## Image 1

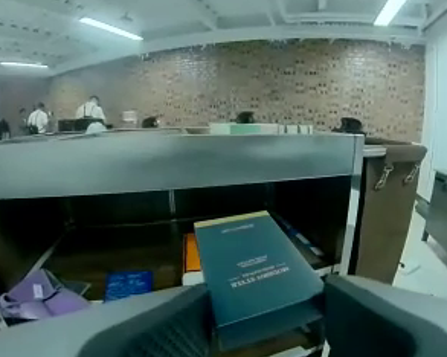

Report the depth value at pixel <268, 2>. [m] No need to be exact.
Approximately 2.5 m.
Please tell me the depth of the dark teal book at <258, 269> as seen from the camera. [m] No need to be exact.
Approximately 0.1 m.
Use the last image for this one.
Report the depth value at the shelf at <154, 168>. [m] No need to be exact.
Approximately 0.3 m.
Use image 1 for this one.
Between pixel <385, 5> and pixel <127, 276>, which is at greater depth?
Pixel <385, 5>.
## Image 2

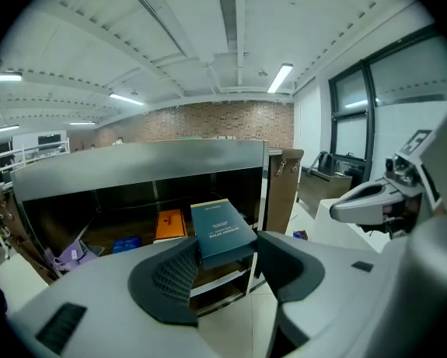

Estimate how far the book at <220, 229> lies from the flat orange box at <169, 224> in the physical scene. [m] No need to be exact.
Approximately 0.3 m.
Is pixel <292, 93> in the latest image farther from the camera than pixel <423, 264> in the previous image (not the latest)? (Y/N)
Y.
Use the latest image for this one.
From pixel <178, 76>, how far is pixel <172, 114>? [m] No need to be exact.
Approximately 1.3 m.
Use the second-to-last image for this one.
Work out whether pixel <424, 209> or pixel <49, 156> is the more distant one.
Pixel <424, 209>.
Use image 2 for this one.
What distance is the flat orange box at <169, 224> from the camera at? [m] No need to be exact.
Approximately 0.3 m.
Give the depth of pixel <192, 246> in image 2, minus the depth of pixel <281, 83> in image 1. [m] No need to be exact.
-3.4 m.
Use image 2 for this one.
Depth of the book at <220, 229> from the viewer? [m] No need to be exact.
Approximately 0.1 m.
